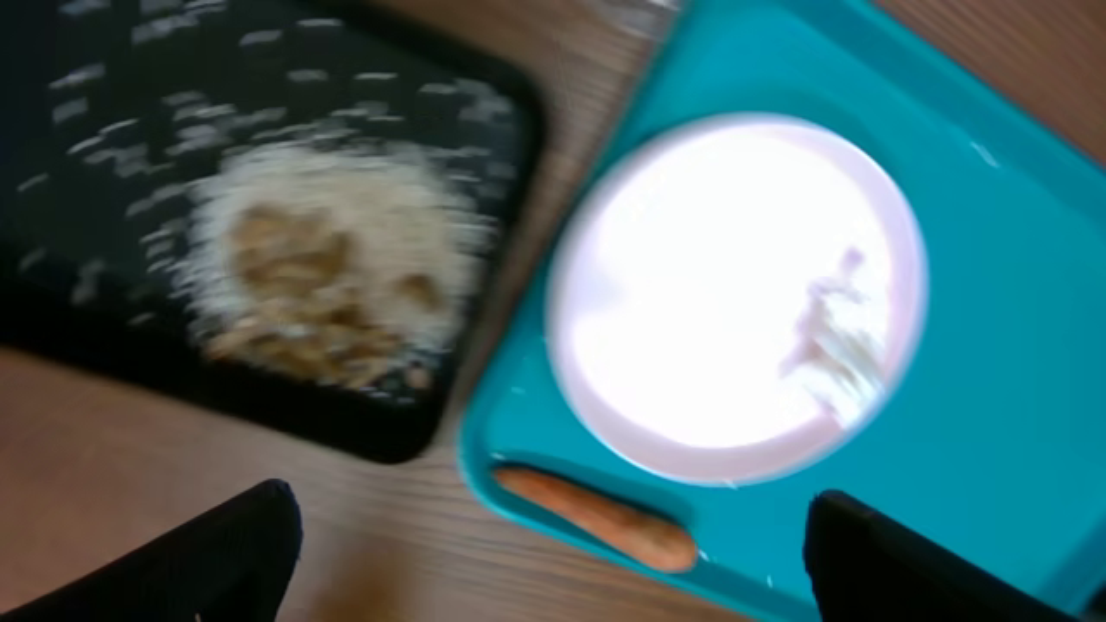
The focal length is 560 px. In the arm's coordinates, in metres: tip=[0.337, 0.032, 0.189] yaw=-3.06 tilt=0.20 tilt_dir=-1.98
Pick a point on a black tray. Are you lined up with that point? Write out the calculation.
Black tray: pixel (78, 222)
Where the gripper would land: (515, 273)
Gap right in the picture: about -0.201 m
Gap up in the picture: about 0.025 m
Picture right, in the arm's axes = (cos(yaw), sin(yaw)) = (cos(-3.06), sin(-3.06)) = (-0.997, -0.082)
Picture up, in the arm's axes = (-sin(yaw), cos(yaw)) = (0.082, -0.997)
Move = gap right * picture right + gap up * picture up = -0.201 * (-0.997, -0.082) + 0.025 * (0.082, -0.997) = (0.202, -0.008) m
Target = tip + move = (0.337, 0.032) + (0.202, -0.008) = (0.539, 0.024) m
Length of the move = sqrt(0.202^2 + (-0.008)^2) = 0.202 m
Lined up (within 0.02 m)? 0.202 >= 0.02, so no
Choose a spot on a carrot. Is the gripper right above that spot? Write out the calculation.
Carrot: pixel (654, 541)
Where the gripper would land: (515, 273)
Gap right in the picture: about 0.074 m
Gap up in the picture: about -0.146 m
Picture right, in the arm's axes = (cos(yaw), sin(yaw)) = (cos(-3.06), sin(-3.06)) = (-0.997, -0.082)
Picture up, in the arm's axes = (-sin(yaw), cos(yaw)) = (0.082, -0.997)
Move = gap right * picture right + gap up * picture up = 0.074 * (-0.997, -0.082) + (-0.146) * (0.082, -0.997) = (-0.086, 0.139) m
Target = tip + move = (0.337, 0.032) + (-0.086, 0.139) = (0.251, 0.171) m
Length of the move = sqrt((-0.086)^2 + 0.139^2) = 0.163 m
Lined up (within 0.02 m)? 0.163 >= 0.02, so no
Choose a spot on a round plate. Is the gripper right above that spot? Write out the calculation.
Round plate: pixel (723, 216)
Where the gripper would land: (515, 273)
Gap right in the picture: about 0.102 m
Gap up in the picture: about 0.030 m
Picture right, in the arm's axes = (cos(yaw), sin(yaw)) = (cos(-3.06), sin(-3.06)) = (-0.997, -0.082)
Picture up, in the arm's axes = (-sin(yaw), cos(yaw)) = (0.082, -0.997)
Move = gap right * picture right + gap up * picture up = 0.102 * (-0.997, -0.082) + 0.030 * (0.082, -0.997) = (-0.099, -0.038) m
Target = tip + move = (0.337, 0.032) + (-0.099, -0.038) = (0.238, -0.006) m
Length of the move = sqrt((-0.099)^2 + (-0.038)^2) = 0.106 m
Lined up (within 0.02 m)? 0.106 >= 0.02, so no
